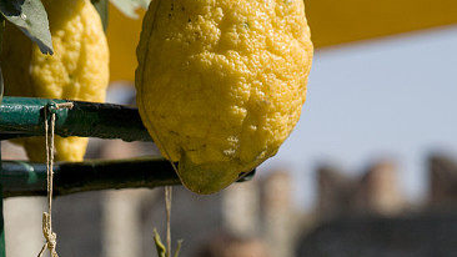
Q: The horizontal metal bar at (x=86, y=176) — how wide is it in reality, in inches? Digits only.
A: 0.7
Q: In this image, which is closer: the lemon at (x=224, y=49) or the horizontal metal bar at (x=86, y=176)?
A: lemon
